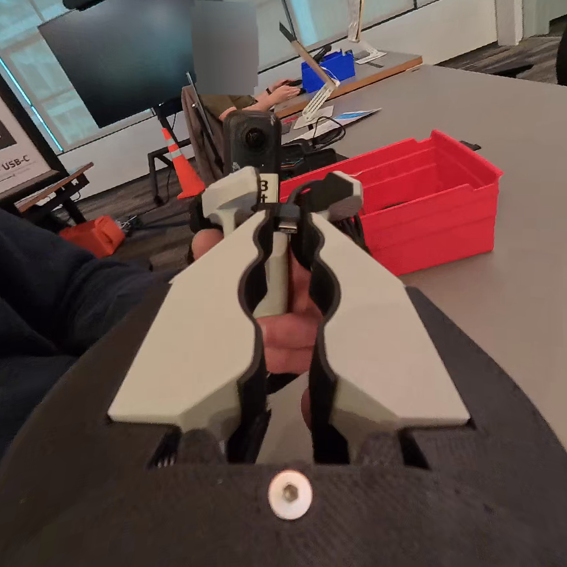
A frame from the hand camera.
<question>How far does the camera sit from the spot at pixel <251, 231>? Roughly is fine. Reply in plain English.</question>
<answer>From the lens, the spot at pixel <251, 231> is about 12 cm away.</answer>
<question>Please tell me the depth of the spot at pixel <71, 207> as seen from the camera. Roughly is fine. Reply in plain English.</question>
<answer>From where the picture was taken, the spot at pixel <71, 207> is about 310 cm away.</answer>
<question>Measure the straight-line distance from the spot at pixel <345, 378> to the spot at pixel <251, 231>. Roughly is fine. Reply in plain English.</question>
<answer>The distance from the spot at pixel <345, 378> to the spot at pixel <251, 231> is 6 cm.</answer>
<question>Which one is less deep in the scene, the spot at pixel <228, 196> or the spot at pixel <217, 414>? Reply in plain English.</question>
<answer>Checking the spot at pixel <228, 196> against the spot at pixel <217, 414>, the one with less depth is the spot at pixel <217, 414>.</answer>
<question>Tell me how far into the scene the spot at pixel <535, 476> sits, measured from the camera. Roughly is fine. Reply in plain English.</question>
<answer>The camera is separated from the spot at pixel <535, 476> by 6 cm.</answer>
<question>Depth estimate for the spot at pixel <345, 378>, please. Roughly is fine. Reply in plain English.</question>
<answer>The distance from the camera to the spot at pixel <345, 378> is 7 cm.</answer>
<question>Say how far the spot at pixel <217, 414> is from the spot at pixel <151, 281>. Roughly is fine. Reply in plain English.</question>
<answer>The segment joining the spot at pixel <217, 414> and the spot at pixel <151, 281> has a length of 33 cm.</answer>
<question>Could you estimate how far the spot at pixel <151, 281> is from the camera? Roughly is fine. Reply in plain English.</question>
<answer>From the viewpoint of this photo, the spot at pixel <151, 281> is 37 cm away.</answer>
